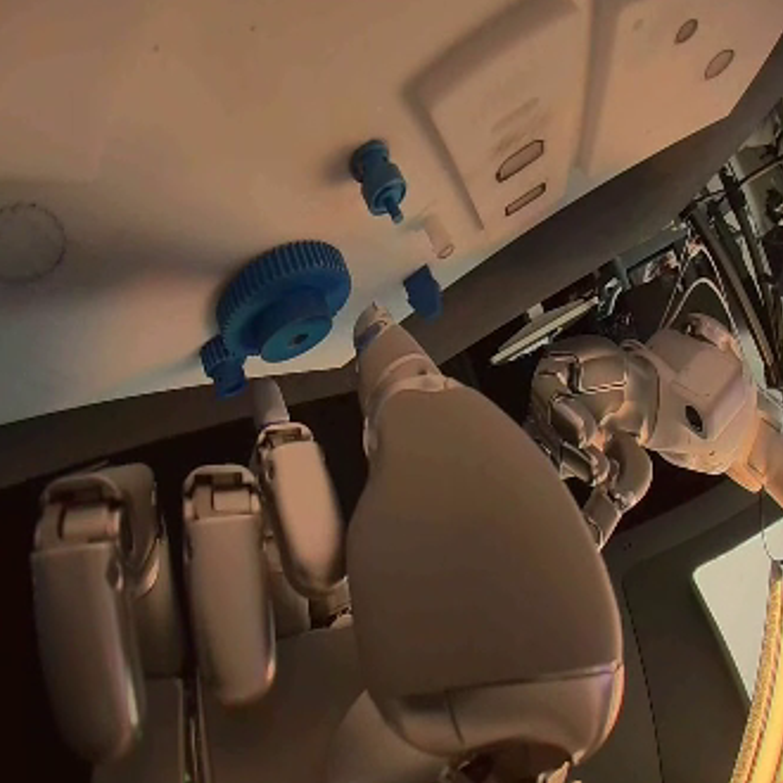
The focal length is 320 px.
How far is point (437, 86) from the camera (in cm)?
6.6
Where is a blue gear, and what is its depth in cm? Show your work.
Location: (285, 297)
Opposite edges: (222, 334), (347, 271)
Size in the image = sqrt((347 - 222)**2 + (334 - 271)**2) = 140 px
True size ~ 5.6 cm
Depth = focal length * true size / size in the image = 320 * 5.6 / 140 = 12.8 cm
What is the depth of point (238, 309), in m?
0.114
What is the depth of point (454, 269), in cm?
20.6
